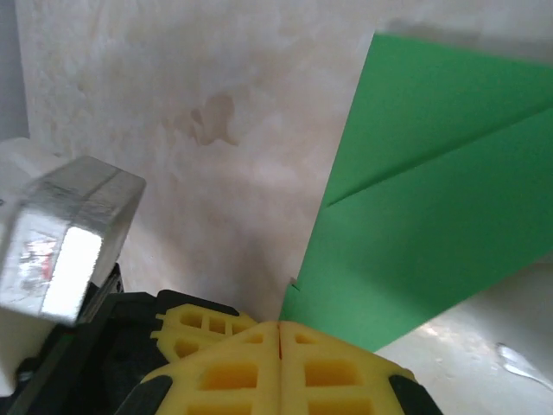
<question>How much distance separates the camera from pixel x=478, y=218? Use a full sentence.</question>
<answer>The depth at pixel x=478, y=218 is 0.090 m.</answer>
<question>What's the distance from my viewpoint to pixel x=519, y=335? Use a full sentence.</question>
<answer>Looking through the camera, pixel x=519, y=335 is about 0.091 m away.</answer>
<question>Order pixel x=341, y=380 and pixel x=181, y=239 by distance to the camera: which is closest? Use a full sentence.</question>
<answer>Of pixel x=341, y=380 and pixel x=181, y=239, the shallower in depth is pixel x=341, y=380.</answer>
